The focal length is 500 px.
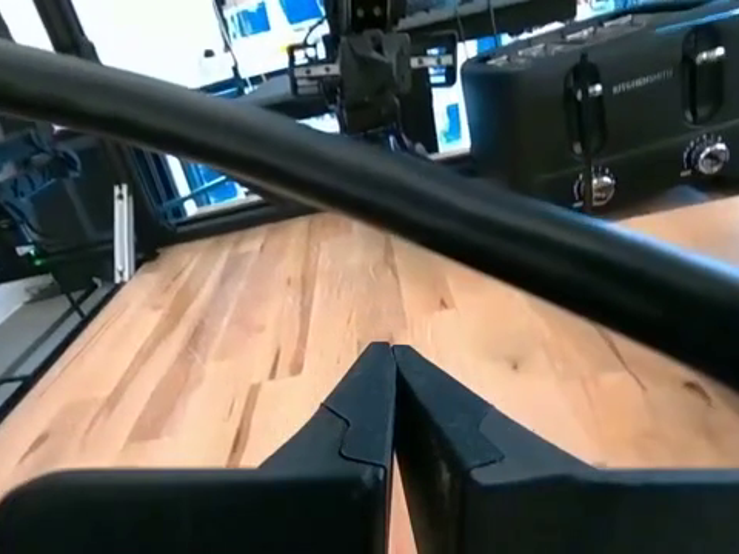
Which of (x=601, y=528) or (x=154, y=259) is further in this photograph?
(x=154, y=259)

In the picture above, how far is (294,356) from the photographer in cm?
42.0

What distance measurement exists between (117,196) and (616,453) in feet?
2.346

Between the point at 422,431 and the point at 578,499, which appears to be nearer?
the point at 578,499

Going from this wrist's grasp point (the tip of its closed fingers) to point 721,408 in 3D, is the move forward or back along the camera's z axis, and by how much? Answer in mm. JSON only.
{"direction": "forward", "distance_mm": 184}

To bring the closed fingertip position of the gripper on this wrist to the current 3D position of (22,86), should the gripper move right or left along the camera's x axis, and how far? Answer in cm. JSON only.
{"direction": "left", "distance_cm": 4.4}

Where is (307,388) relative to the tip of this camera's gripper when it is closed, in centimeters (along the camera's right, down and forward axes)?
(-5.3, 6.6, 27.0)

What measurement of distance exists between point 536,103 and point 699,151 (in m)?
0.160

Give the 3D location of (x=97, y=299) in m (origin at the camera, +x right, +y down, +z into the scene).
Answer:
(-0.361, 0.030, 0.641)

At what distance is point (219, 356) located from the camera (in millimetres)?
445

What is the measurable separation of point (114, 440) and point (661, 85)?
1.799 feet

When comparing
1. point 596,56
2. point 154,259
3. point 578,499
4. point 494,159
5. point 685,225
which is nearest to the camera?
point 578,499

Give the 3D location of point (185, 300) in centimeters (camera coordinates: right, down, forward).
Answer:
(-21.5, 2.8, 57.1)

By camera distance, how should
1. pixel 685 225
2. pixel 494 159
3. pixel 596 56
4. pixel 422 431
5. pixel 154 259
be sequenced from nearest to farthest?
pixel 422 431 → pixel 685 225 → pixel 596 56 → pixel 494 159 → pixel 154 259

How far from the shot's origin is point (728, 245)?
0.351 metres

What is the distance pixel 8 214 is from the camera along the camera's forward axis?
0.715 m

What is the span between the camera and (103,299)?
0.636 meters

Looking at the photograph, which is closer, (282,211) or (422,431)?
(422,431)

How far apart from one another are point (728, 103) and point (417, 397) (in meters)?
0.530

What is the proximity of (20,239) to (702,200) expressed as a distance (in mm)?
912

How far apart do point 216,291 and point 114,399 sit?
185 mm

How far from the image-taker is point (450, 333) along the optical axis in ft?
1.334

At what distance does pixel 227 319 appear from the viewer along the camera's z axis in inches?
19.96

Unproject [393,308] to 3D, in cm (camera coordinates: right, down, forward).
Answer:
(2.1, 2.9, 45.7)

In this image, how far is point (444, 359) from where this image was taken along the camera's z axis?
37.9cm

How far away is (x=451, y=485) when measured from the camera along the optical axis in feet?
0.210

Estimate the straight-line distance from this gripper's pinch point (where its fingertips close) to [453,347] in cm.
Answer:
28.9
